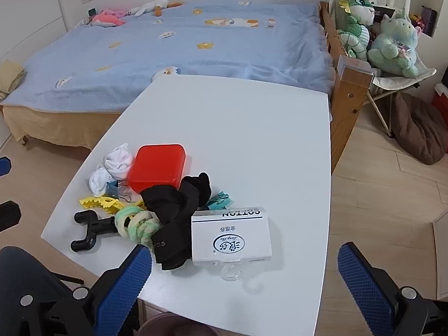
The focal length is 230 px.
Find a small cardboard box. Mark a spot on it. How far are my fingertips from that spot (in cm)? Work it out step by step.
Where the fingertips would meet: pixel (244, 245), depth ≈ 12.9 cm
Small cardboard box: pixel (229, 235), depth ≈ 17.9 cm
Forward = object depth - fingertip depth = 17.9 - 12.9 = 5.0 cm
Right of the fingertips ≈ -1.2 cm
Down from the fingertips ≈ 0.6 cm
Straight-line distance = sqrt(forward^2 + right^2 + down^2) = sqrt(5.0^2 + (-1.2)^2 + 0.6^2) = 5.2 cm
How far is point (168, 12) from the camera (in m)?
1.099
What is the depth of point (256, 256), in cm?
17.3
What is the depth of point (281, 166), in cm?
26.9
